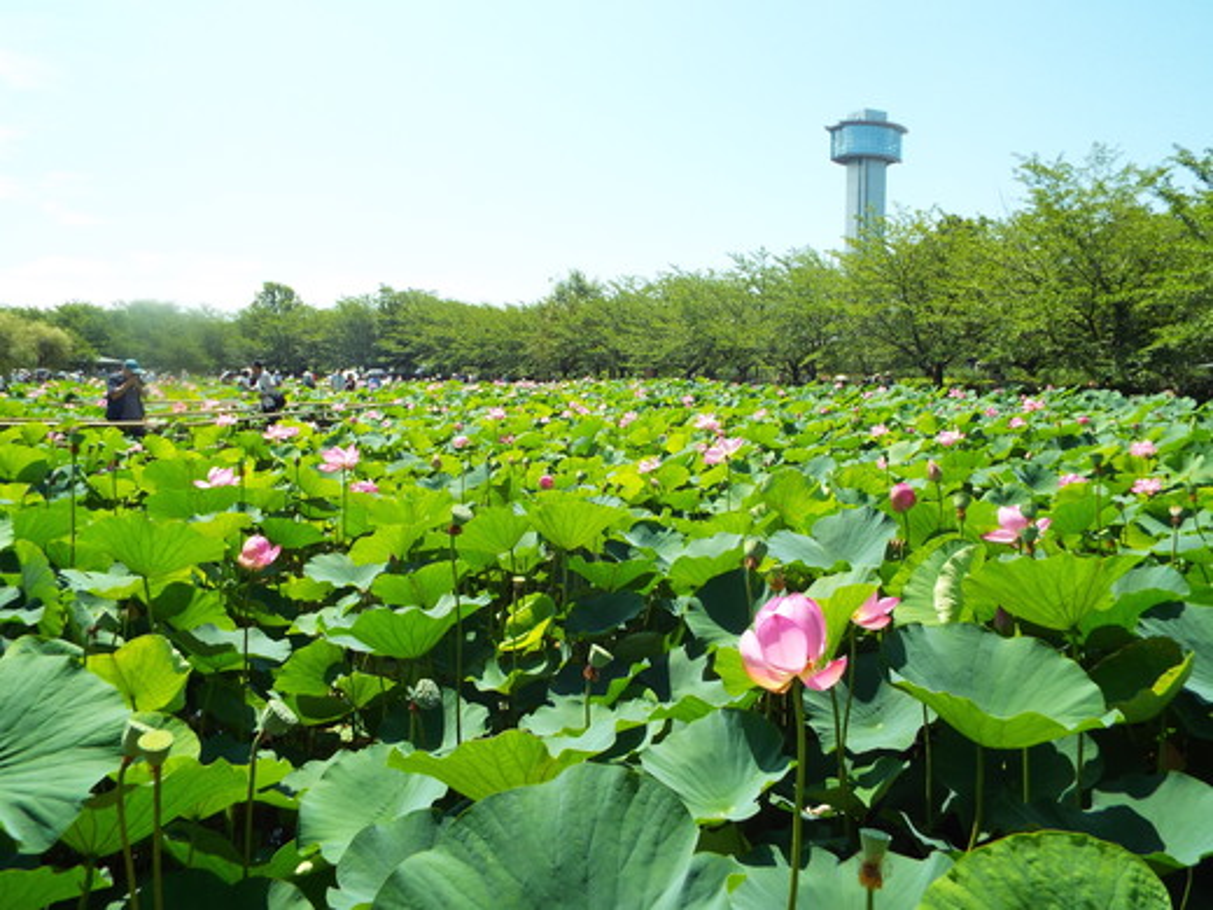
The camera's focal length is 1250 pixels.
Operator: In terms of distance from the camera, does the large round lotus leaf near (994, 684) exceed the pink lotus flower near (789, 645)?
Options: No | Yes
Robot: Yes
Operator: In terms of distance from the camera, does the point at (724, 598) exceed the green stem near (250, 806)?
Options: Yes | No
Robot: Yes
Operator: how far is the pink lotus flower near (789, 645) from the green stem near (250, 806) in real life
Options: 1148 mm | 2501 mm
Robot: 1148 mm
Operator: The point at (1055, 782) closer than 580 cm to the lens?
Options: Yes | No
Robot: Yes
